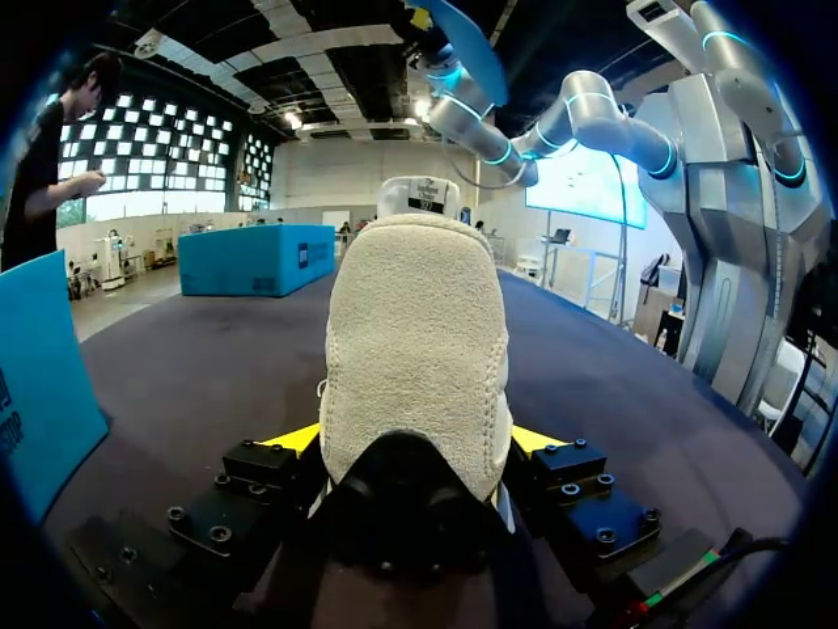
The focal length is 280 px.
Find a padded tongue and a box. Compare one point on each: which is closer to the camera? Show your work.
Padded tongue: pixel (417, 337), depth ≈ 8.3 cm
Box: pixel (269, 261), depth ≈ 46.0 cm
Comparison: 8.3 < 46.0
Closer to the camera: padded tongue
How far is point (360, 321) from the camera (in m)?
0.09
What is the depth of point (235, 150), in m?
4.90
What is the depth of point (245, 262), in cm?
45.9
